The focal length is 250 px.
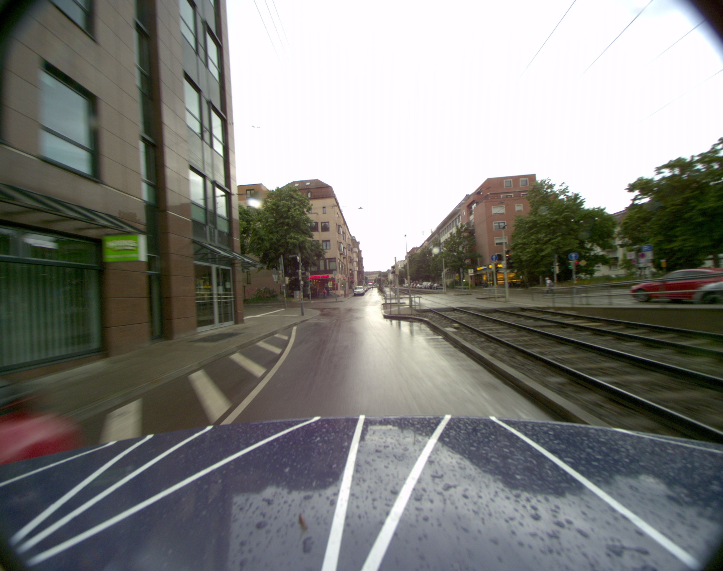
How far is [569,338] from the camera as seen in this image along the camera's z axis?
26.1ft

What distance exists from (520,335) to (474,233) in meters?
48.3

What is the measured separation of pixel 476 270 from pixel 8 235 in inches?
2080

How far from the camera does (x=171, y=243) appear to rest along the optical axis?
7688 mm

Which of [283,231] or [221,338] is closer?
[221,338]

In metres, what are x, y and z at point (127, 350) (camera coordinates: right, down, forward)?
(-5.69, 1.49, 6.14)

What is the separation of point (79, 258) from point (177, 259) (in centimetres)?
229

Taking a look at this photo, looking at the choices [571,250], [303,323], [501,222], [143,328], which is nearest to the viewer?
[143,328]

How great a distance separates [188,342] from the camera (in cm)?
785

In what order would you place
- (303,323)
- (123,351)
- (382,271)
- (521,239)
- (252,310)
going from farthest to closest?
(382,271)
(521,239)
(252,310)
(303,323)
(123,351)

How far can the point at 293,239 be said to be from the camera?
97.6ft

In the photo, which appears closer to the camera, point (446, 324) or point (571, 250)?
point (446, 324)

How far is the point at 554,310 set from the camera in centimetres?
1260

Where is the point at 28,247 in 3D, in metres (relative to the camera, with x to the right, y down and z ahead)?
(-6.44, -0.78, 4.89)

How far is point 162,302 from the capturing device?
7.52 meters

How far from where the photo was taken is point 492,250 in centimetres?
4432

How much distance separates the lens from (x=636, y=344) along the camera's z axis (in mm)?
6986

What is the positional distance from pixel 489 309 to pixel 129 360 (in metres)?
16.8

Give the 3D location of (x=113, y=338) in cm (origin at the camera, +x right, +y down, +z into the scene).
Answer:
(-574, 115, 585)

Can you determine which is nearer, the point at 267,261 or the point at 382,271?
the point at 267,261

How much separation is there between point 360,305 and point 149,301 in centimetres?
1855

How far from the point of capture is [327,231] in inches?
1760

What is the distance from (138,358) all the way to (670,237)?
3308 centimetres
